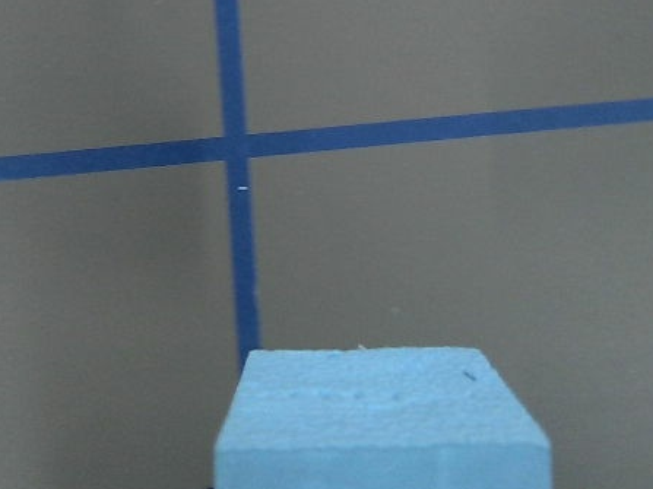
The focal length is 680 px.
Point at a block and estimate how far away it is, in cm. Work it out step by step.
Location: (368, 422)
Opposite edges: (224, 423), (535, 423)
Size in pixels = 535 − 224 = 311 px
True size ≈ 4.9 cm
Depth = focal length × true size ÷ size in pixels = 680 × 4.9 ÷ 311 = 10.7 cm
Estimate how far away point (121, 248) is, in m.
0.287
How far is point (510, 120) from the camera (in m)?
0.297
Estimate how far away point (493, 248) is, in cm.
29.9
